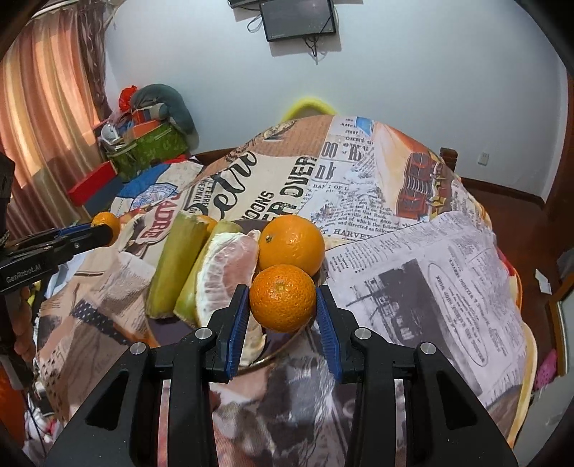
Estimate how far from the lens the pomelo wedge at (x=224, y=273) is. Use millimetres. Depth: 177 mm.
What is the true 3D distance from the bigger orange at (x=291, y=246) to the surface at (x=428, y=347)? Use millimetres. It comes to 138 mm.
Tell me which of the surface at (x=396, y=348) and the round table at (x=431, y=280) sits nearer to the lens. The surface at (x=396, y=348) is nearer the lens.
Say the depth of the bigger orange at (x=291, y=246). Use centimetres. About 18.7 cm.
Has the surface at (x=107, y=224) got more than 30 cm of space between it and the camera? no
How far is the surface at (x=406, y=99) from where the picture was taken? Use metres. I'd say 0.966 m.
